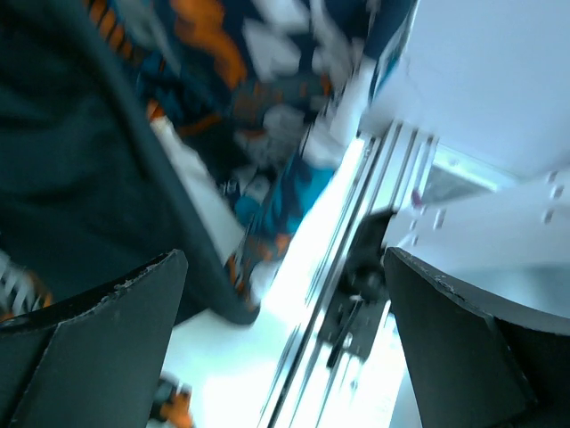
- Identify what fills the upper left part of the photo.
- It is fabric, part of it plain and dark and part of it patterned in blue, orange and white.
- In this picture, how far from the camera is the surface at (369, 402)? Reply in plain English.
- From where the picture was taken, the surface at (369, 402) is about 42.6 cm away.
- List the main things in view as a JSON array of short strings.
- ["dark fabric", "patterned fabric", "shiny parallel rails", "black fitting", "white surface", "black gripper fingers"]
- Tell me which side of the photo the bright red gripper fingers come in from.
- The gripper fingers are black, not bright red, and they come in from the lower left and lower right.
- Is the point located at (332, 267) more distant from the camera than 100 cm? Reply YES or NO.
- NO
